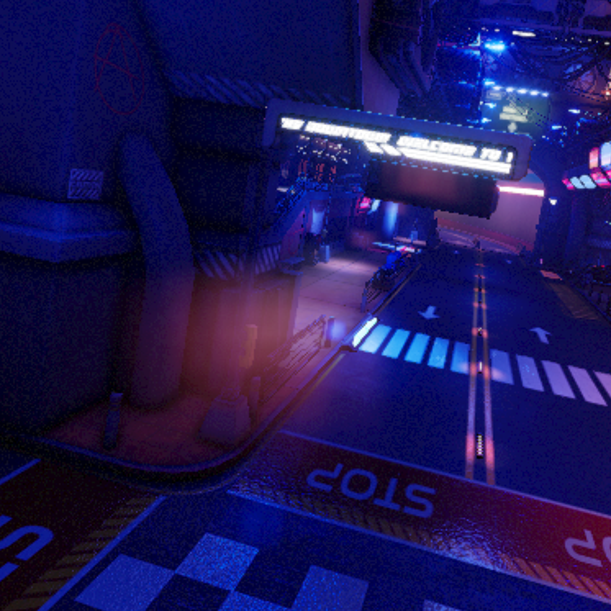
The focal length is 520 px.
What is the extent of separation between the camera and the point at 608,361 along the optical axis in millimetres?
22108

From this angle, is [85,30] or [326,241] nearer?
[85,30]

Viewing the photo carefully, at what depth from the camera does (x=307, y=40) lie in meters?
10.4

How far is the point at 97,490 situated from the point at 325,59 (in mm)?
9266

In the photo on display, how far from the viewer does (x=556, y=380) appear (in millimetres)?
18808

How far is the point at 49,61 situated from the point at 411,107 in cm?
2665

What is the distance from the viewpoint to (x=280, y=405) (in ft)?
45.9

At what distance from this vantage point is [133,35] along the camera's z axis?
11.4 metres

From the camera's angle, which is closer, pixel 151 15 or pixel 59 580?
pixel 59 580

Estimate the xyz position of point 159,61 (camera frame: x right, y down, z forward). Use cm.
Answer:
(-344, -586, 1235)

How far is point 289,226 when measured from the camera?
2949cm

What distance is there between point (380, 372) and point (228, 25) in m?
11.4

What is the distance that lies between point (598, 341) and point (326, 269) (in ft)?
52.2

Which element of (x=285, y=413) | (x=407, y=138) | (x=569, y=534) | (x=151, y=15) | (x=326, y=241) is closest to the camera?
(x=407, y=138)

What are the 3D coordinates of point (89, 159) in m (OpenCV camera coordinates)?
(-4.41, -3.10, 11.29)

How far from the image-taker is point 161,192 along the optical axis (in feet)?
40.2

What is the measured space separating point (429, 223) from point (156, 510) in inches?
2072

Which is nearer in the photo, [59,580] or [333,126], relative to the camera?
[59,580]

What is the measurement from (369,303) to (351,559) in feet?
55.8

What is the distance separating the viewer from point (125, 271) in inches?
501

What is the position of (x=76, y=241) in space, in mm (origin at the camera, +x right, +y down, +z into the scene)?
(-4263, -1309, 10619)

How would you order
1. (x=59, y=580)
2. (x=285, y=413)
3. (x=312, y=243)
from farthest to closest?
(x=312, y=243) → (x=285, y=413) → (x=59, y=580)

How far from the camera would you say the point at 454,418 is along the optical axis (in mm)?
14819
